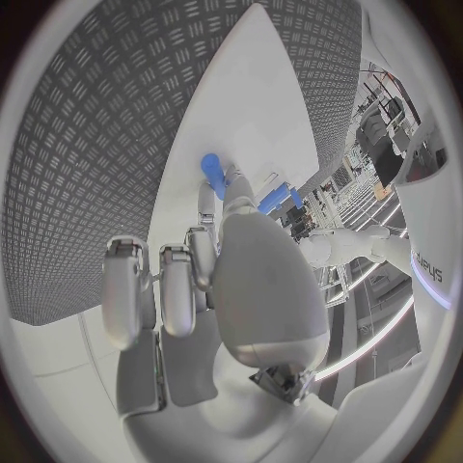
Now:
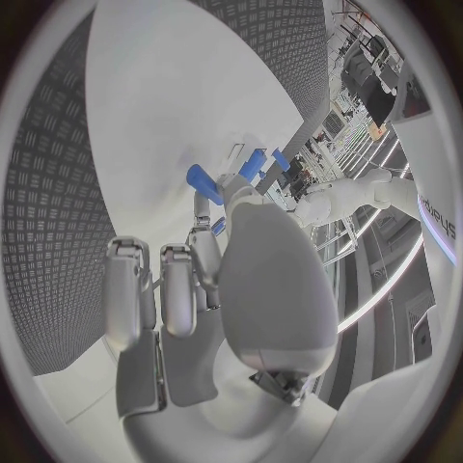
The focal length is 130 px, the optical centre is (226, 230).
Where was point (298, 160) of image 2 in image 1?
[303, 204]
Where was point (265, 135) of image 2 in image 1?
[291, 172]
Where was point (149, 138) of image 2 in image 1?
[227, 136]
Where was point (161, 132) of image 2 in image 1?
[236, 137]
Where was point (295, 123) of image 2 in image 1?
[314, 166]
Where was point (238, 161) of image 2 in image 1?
[269, 187]
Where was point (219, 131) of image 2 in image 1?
[266, 156]
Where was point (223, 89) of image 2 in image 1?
[282, 126]
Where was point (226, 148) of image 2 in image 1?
[264, 172]
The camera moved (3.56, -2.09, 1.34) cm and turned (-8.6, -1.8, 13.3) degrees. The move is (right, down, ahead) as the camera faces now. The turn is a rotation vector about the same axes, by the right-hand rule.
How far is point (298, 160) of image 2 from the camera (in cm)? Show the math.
Same point in image 1: (303, 204)
Lens distortion: too large to triangulate
Estimated depth ~ 155.4 cm
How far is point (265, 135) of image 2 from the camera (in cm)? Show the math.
Same point in image 1: (291, 172)
Lens distortion: too large to triangulate
Estimated depth ~ 17.3 cm
